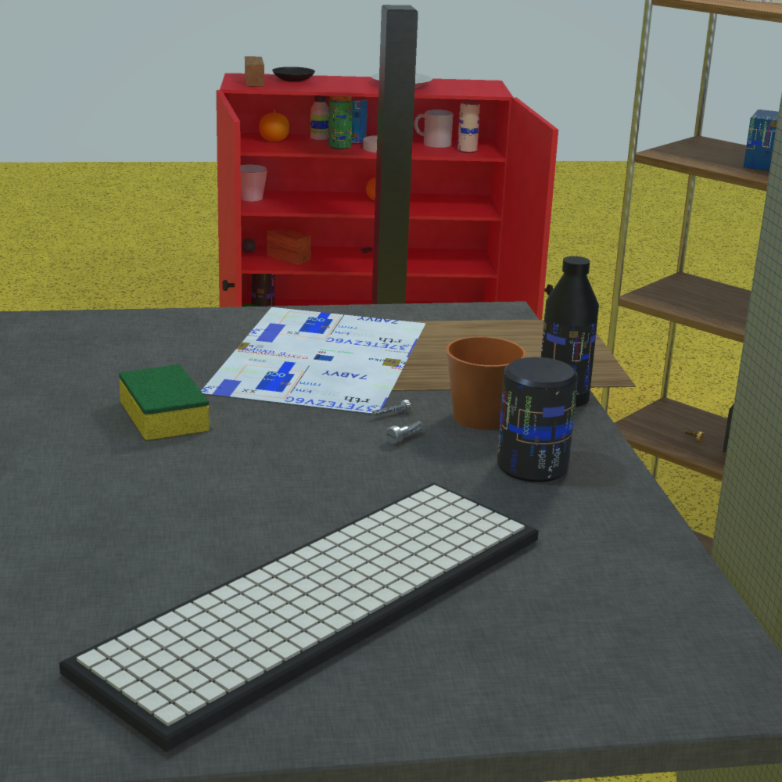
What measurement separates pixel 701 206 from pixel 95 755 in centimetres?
504.9

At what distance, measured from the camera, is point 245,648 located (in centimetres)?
103.8

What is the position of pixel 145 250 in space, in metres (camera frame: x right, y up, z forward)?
(-0.883, 0.506, 4.807)

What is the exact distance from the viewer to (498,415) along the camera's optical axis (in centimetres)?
145.7

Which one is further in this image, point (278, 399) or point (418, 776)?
point (278, 399)

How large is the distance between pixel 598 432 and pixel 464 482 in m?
0.20

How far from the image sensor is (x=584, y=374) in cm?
151.3

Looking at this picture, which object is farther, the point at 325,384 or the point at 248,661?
the point at 325,384

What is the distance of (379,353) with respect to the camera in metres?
1.65

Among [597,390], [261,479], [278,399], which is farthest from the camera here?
[597,390]

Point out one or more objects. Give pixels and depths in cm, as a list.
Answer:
- bolt (403, 407): 148.9 cm
- can (536, 418): 131.9 cm

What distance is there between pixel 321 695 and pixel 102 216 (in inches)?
173.07

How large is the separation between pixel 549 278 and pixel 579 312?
10.633 feet

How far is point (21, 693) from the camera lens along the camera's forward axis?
1.00 m

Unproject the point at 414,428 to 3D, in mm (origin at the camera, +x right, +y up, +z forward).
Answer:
(26, -41, 1433)

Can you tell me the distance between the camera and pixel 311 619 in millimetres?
1078

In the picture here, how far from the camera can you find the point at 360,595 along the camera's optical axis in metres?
1.11

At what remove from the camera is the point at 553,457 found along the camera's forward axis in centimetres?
133.9
